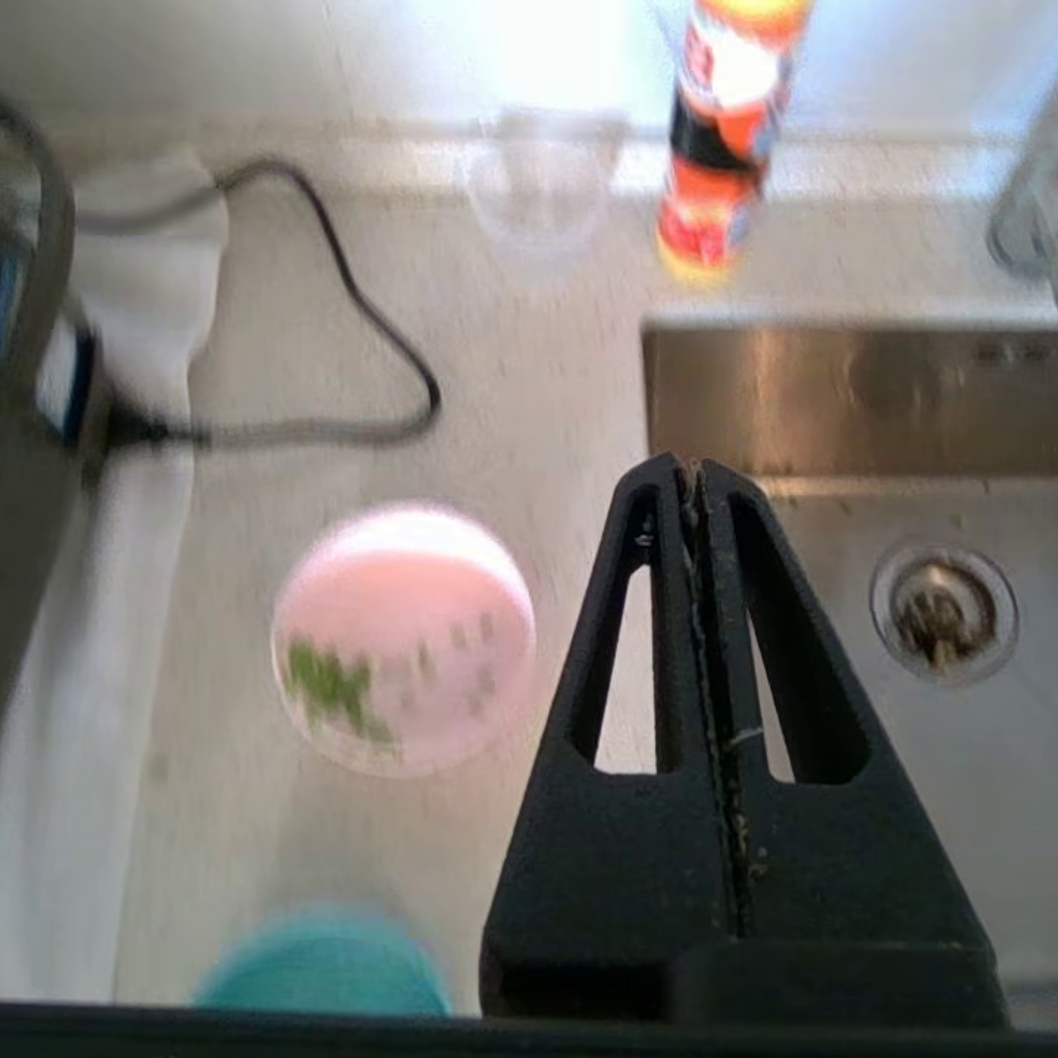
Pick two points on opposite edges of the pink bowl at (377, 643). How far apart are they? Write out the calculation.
Actual size ≈ 12.3 cm
Endpoints: (273, 655), (534, 626)
Apparent size = √((534 - 273)² + (655 - 626)²) = 263 px
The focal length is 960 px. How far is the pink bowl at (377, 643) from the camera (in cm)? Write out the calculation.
Depth = focal length · actual size / apparent size = 960 · 12.3 / 263 = 44.9 cm
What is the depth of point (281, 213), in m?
0.570
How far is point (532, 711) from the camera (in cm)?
46.4
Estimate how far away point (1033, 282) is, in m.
0.581
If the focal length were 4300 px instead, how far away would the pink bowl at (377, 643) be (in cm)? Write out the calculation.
Depth = focal length · actual size / apparent size = 4300 · 12.3 / 263 = 201.1 cm
